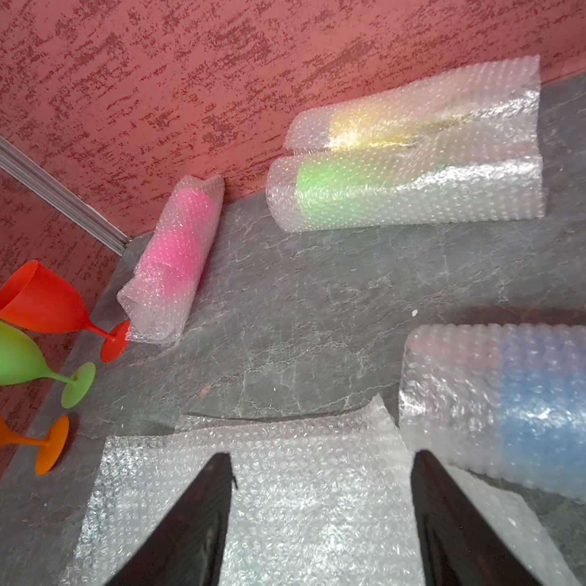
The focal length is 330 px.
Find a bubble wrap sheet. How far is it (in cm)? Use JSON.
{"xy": [157, 296], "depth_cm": 45.1}
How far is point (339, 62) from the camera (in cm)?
44.8
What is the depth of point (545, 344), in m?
0.191
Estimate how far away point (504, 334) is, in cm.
20.7
